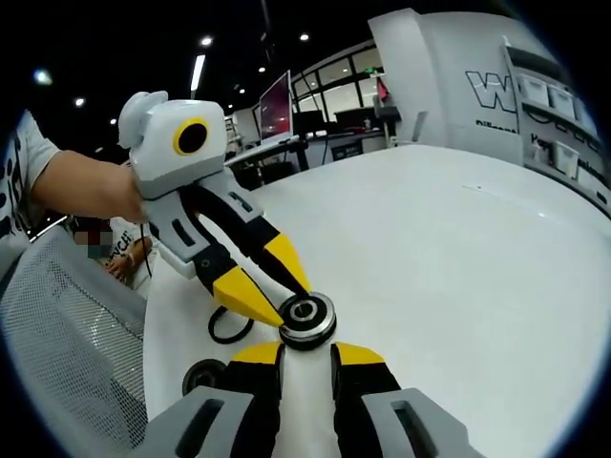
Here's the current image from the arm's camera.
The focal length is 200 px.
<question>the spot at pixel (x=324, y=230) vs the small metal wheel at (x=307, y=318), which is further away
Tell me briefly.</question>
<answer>The spot at pixel (x=324, y=230) is the more distant one.</answer>
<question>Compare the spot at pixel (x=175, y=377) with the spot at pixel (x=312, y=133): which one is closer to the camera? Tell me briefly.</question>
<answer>The spot at pixel (x=175, y=377), I think.</answer>
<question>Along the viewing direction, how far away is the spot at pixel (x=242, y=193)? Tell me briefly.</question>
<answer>The depth is 0.157 m.</answer>
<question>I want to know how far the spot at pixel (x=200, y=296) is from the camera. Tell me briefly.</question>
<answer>It's 0.197 m away.</answer>
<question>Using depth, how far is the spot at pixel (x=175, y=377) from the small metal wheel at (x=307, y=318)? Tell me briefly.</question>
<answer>~0.126 m</answer>
